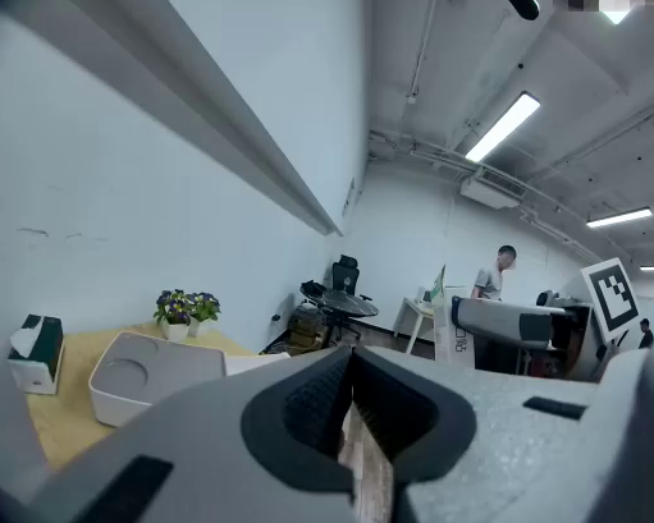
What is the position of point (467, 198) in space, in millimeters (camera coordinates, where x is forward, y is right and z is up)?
(2947, 2612, 1170)

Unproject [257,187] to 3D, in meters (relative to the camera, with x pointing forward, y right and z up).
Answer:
(0.936, -0.361, 0.378)

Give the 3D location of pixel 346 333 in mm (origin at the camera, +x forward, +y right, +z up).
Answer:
(2707, 267, -1047)

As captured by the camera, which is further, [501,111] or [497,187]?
[497,187]

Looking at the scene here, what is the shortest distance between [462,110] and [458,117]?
0.420 ft

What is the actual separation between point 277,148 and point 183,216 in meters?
0.451

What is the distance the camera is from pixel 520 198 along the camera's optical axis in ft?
7.029

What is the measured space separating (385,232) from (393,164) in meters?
1.315

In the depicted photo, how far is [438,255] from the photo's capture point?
301.3cm

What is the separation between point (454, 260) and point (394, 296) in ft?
4.150

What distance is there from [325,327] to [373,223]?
190.0cm

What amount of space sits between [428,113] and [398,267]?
2.388 metres

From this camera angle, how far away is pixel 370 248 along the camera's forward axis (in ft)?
10.480

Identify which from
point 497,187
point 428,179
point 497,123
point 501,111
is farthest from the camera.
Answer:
point 428,179

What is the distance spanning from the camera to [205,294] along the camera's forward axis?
1.911ft

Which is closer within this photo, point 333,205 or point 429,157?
point 333,205

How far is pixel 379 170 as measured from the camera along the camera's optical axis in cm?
321.7

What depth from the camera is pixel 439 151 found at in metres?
2.447

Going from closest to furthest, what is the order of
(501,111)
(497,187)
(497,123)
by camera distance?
(497,123), (501,111), (497,187)

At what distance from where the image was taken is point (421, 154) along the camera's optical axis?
2.521m

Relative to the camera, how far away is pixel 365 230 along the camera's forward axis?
3.219 metres

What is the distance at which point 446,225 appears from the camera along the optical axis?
301.0cm

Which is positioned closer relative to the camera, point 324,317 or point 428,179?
point 324,317
